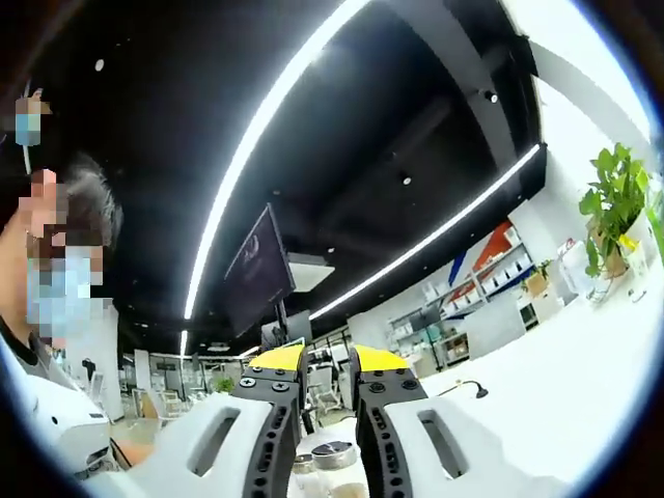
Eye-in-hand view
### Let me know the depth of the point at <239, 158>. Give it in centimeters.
156 cm

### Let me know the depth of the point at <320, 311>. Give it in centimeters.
520 cm

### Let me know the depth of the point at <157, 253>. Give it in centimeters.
273 cm

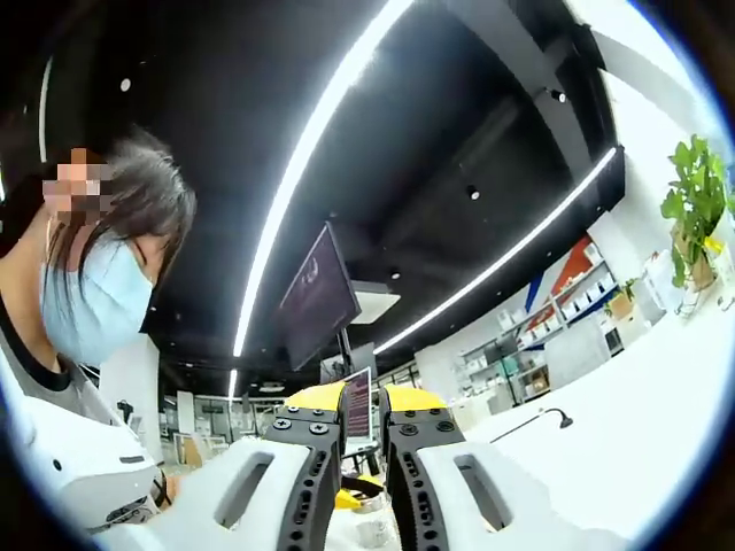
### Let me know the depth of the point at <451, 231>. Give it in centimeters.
309 cm

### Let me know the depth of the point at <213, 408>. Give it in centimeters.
515 cm

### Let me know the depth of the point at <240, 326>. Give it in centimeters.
343 cm

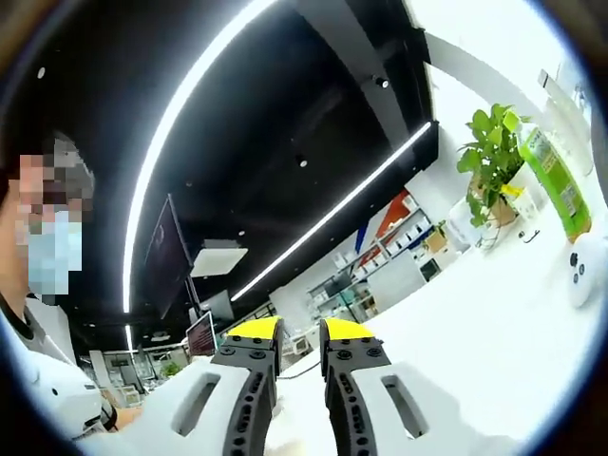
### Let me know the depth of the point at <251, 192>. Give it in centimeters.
291 cm

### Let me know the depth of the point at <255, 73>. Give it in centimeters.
158 cm

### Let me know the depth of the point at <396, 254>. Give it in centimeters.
465 cm

